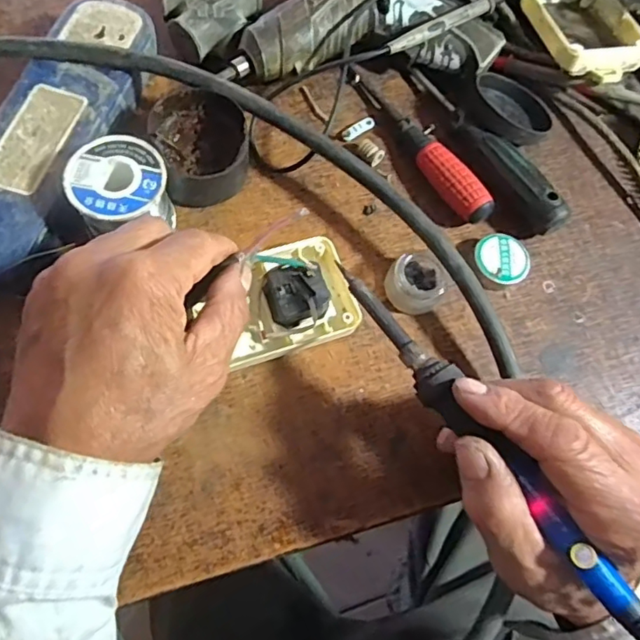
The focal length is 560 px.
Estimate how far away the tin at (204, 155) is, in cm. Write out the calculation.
Edges: (196, 89), (196, 208)
True size across the line of sight: about 7.3 cm
Size in pixels = 208 - 89 = 119 px
Depth = focal length * true size / size in pixels = 560 * 7.3 / 119 = 34.4 cm
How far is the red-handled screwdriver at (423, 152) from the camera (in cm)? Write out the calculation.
Edges: (348, 66), (487, 219)
True size across the line of sight: about 13.6 cm
Size in pixels = sqrt((487 - 348)^2 + (219 - 66)^2) = 207 px
Depth = focal length * true size / size in pixels = 560 * 13.6 / 207 = 36.8 cm
